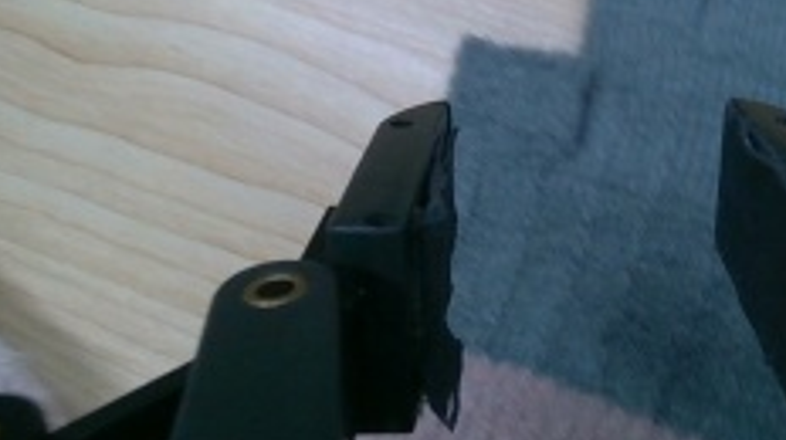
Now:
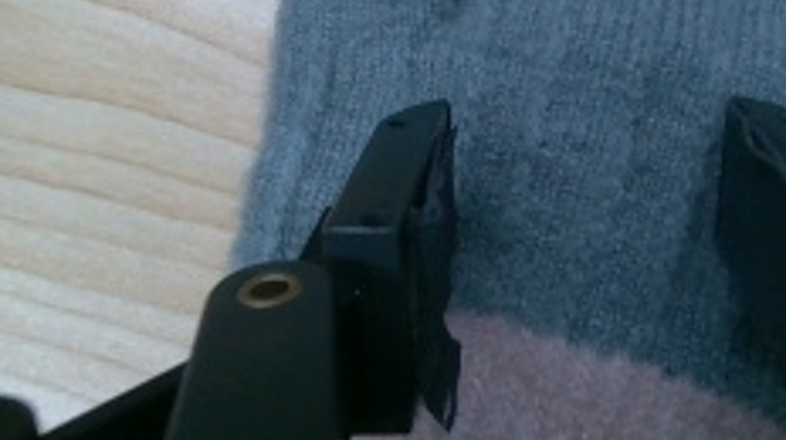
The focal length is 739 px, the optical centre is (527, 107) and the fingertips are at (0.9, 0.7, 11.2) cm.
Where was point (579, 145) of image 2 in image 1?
[669, 262]
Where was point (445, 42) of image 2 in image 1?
[566, 174]
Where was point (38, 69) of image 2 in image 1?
[241, 163]
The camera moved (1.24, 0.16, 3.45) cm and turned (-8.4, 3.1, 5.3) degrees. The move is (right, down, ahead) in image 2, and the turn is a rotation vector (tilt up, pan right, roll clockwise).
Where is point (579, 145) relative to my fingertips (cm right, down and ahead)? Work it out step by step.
Same point in image 1: (669, 262)
Lens distortion: small
Without the rotation = (669, 262) rotated by (8.4, -3.1, -5.3) degrees = (634, 139)
Parallax in x = 634 - 579 = 55 px
Pixels from centre = 634 - 527 = 107 px
Depth = (focal length × move right - pixels from centre × move ahead) / parallax = (739 × 1.24 - 107 × 3.45) / 55 = (916.36 - 369.15) / 55 = 547.21 / 55 = 9.9 cm
Right of the camera = (x - centre x) × depth / focal length = (579 - 527) × 9.9 / 739 = 0.7 cm
Down from the camera = (y - centre y) × depth / focal length = (145 - 107) × 9.9 / 739 = 0.5 cm
From the fingertips = (right, down, depth) - fingertips = (0.7, 0.5, 9.9) - (0.9, 0.7, 11.2) = (-0.2, -0.2, -1.3) cm
Is that point where the fingertips would close? yes
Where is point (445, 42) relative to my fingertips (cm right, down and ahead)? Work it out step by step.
Same point in image 1: (566, 174)
Lens distortion: small
Without the rotation = (566, 174) rotated by (8.4, -3.1, -5.3) degrees = (527, 64)
Parallax in x = 527 - 445 = 82 px
Pixels from centre = 527 - 527 = 0 px
Depth = (focal length × move right - pixels from centre × move ahead) / parallax = (739 × 1.24 - 0 × 3.45) / 82 = (916.36 - 0) / 82 = 916.36 / 82 = 11.2 cm
Right of the camera = (x - centre x) × depth / focal length = (445 - 527) × 11.2 / 739 = -1.2 cm
Down from the camera = (y - centre y) × depth / focal length = (42 - 107) × 11.2 / 739 = -1.0 cm
From the fingertips = (right, down, depth) - fingertips = (-1.2, -1.0, 11.2) - (0.9, 0.7, 11.2) = (-2.1, -1.7, 0.0) cm
Is that point where the fingertips would close? maybe
